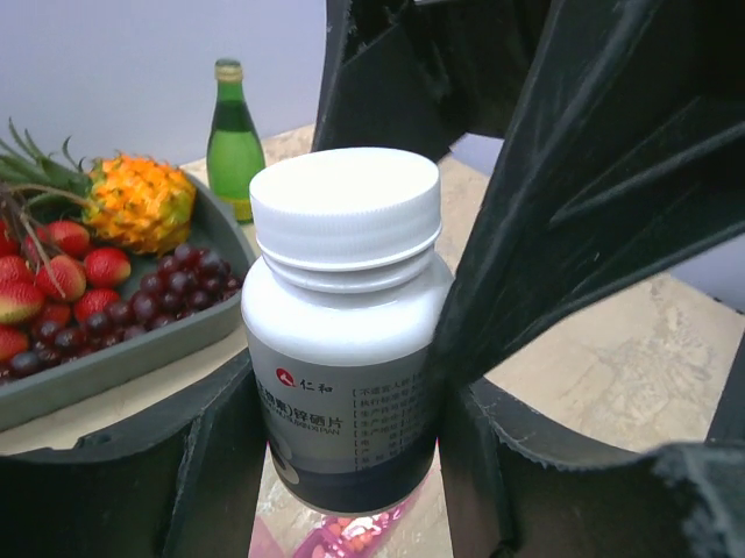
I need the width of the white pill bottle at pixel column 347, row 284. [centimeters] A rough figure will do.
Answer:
4
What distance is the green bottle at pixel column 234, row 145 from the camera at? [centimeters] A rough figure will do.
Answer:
51
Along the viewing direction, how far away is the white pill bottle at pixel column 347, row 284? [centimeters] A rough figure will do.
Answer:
8
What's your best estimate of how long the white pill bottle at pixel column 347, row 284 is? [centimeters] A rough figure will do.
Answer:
9
